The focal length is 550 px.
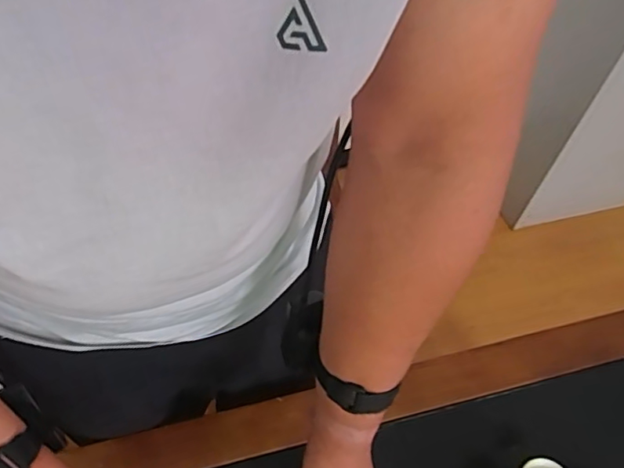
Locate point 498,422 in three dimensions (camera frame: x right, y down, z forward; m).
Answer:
(0.230, 0.238, 0.682)

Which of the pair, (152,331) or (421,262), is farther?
(152,331)

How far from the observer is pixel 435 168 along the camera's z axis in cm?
30.8

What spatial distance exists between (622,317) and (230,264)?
67.2 centimetres

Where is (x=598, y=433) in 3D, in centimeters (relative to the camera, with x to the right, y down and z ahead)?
(34.2, 24.5, 67.2)

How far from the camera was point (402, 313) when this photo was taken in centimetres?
35.5

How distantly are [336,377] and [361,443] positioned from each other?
6.4cm

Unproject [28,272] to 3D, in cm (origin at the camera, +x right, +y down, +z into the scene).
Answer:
(-16.2, 2.2, 29.4)

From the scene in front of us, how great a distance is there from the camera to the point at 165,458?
59.2 cm

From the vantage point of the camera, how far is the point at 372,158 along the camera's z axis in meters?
0.330

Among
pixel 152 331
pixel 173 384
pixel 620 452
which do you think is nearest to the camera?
pixel 152 331

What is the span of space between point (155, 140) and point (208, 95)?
33 millimetres

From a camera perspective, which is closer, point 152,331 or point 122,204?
point 122,204

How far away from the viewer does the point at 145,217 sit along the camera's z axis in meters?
0.279

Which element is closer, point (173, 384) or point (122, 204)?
point (122, 204)

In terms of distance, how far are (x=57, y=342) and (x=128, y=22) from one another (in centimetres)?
34.8

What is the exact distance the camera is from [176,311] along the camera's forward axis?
40.2 centimetres

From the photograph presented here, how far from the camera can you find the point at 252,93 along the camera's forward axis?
0.238 metres

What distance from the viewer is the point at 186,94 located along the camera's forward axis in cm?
23.1

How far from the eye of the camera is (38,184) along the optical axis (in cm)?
24.8

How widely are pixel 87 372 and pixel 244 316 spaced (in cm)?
16.1

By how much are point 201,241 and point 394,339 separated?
15.3cm

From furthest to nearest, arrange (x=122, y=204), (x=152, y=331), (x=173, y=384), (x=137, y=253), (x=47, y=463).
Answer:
(x=173, y=384) → (x=152, y=331) → (x=47, y=463) → (x=137, y=253) → (x=122, y=204)
